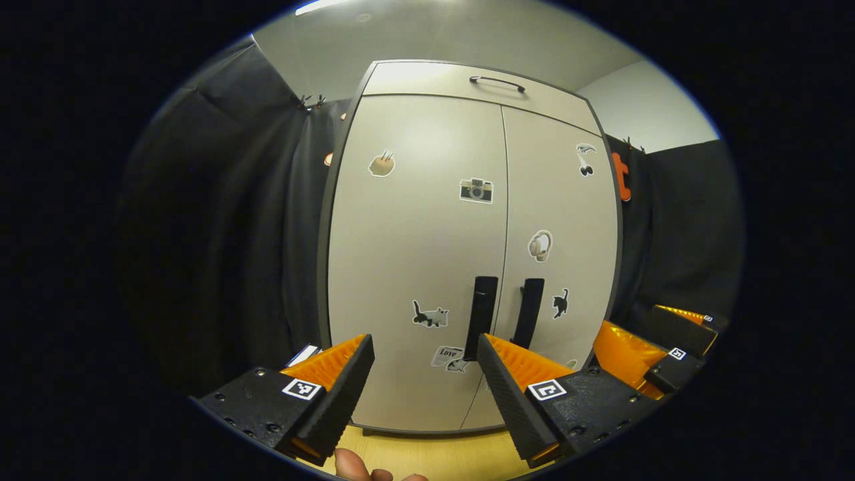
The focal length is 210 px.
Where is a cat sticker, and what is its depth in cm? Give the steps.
Position in the image: (431, 318)
Edge pixels: (414, 312), (447, 321)
Span in the image = √((447 − 414)² + (321 − 312)²) = 34 px
Actual span ≈ 4.8 cm
Distance from the camera = focal length × actual span ÷ span in the image = 210 × 4.8 ÷ 34 = 29.6 cm
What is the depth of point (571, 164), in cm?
28.1
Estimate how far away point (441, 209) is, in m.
0.285
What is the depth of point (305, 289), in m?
0.698
